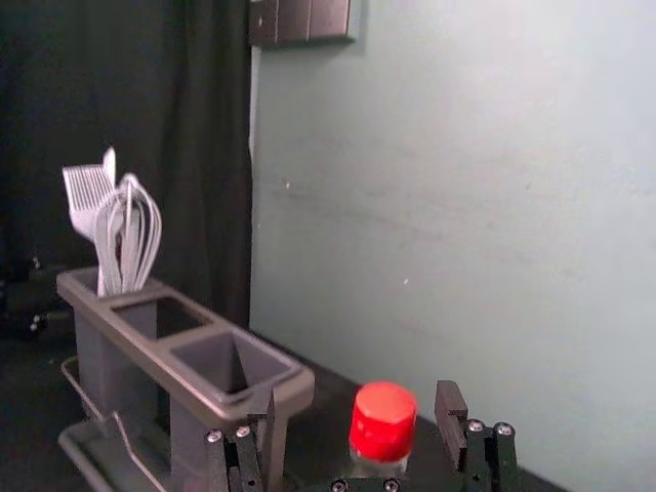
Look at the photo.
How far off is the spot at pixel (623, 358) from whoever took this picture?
58.6 cm

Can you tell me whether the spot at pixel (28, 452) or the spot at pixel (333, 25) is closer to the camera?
the spot at pixel (28, 452)

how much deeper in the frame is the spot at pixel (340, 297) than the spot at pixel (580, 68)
33.8 cm

